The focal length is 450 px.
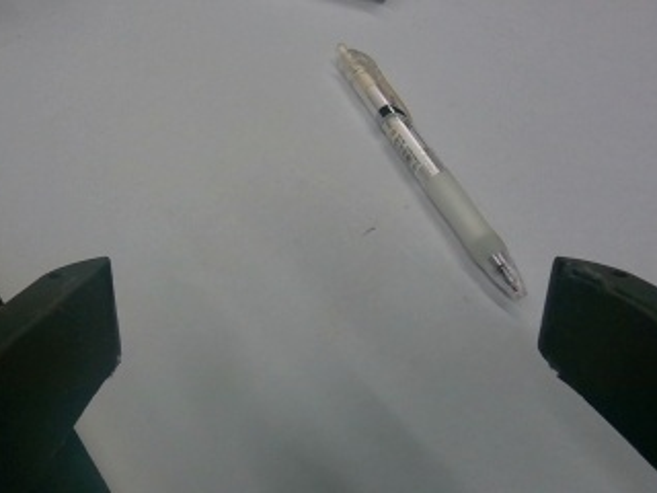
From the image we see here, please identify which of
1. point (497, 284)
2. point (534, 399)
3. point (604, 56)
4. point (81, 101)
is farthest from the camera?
point (604, 56)

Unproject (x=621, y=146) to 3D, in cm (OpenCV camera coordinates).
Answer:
(12.5, -4.3, 20.2)

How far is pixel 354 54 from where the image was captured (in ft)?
0.751

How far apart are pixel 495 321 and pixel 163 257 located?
0.400ft

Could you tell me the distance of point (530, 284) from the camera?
0.542 ft

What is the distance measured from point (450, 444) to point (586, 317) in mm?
68

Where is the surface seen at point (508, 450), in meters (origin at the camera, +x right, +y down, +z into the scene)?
(0.052, 0.060, 0.136)

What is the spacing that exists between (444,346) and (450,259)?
0.111 ft

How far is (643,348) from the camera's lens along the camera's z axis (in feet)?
0.249

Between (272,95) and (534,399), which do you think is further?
(272,95)

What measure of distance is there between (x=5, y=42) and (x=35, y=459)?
0.270m

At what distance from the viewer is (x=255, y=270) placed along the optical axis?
16.5 centimetres

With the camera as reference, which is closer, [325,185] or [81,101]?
[325,185]

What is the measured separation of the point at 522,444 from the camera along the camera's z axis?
0.137m

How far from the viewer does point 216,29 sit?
0.245 metres

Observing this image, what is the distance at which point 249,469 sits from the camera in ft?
0.425

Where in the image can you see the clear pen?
[430, 171]

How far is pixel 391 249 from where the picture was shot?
0.171 metres
